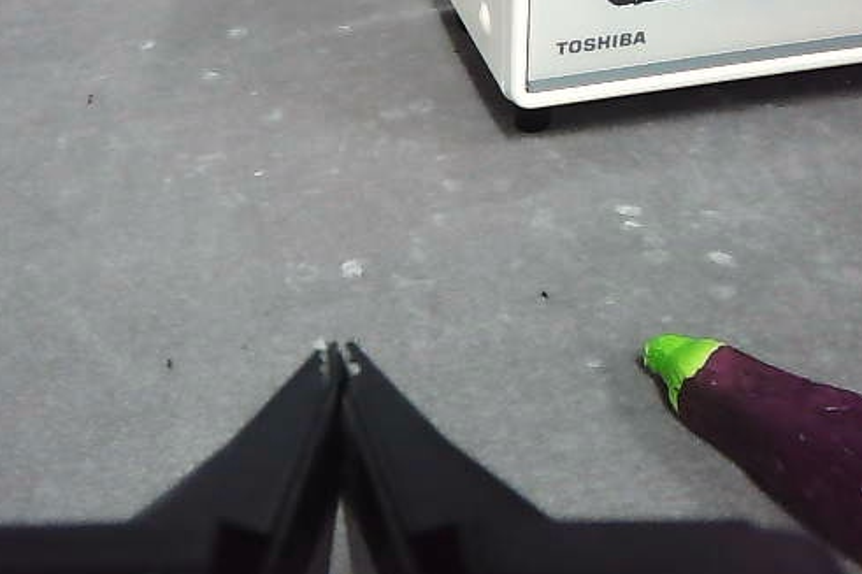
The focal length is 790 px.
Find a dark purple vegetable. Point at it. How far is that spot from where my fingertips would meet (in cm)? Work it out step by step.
Where the fingertips would meet: at (344, 399), depth ≈ 12.3 cm
Dark purple vegetable: at (806, 439), depth ≈ 21.5 cm
Forward = object depth − fingertip depth = 21.5 − 12.3 = 9.2 cm
Right of the fingertips ≈ 12.5 cm
Down from the fingertips ≈ 3.3 cm
Distance = √(forward² + right² + down²) = √(9.2² + 12.5² + 3.3²) = 15.9 cm
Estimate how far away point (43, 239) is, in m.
0.381
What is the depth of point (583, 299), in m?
0.308
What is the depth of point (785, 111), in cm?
40.2
